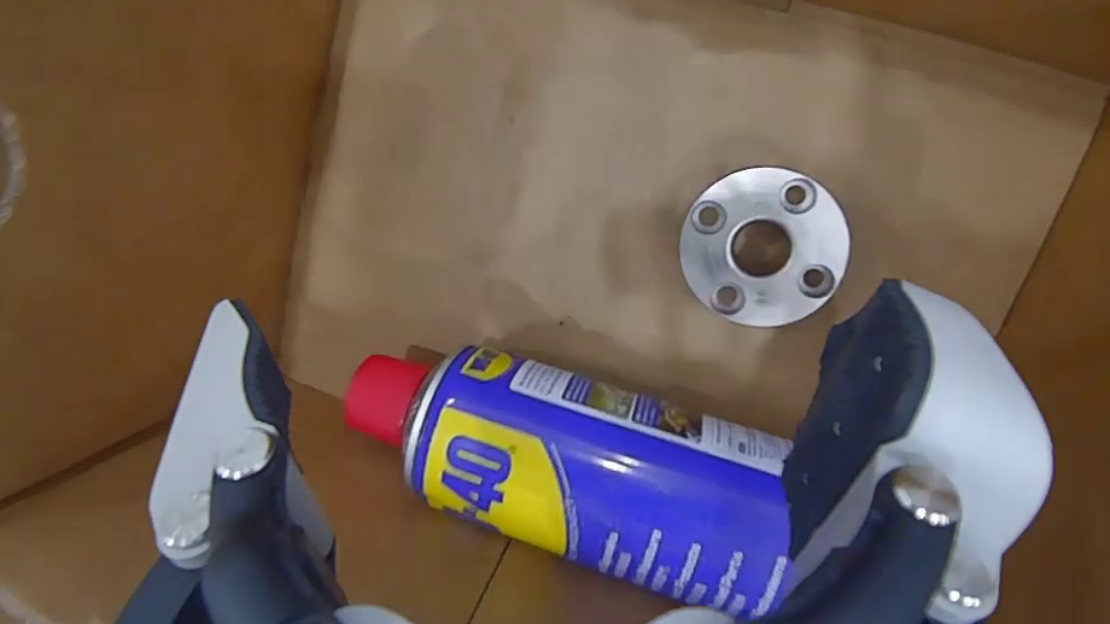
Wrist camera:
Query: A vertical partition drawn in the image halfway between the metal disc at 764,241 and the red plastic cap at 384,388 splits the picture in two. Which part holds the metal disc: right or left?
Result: right
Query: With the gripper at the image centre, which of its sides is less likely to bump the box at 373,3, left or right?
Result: right
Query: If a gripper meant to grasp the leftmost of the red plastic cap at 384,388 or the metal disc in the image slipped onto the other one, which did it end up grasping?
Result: the metal disc
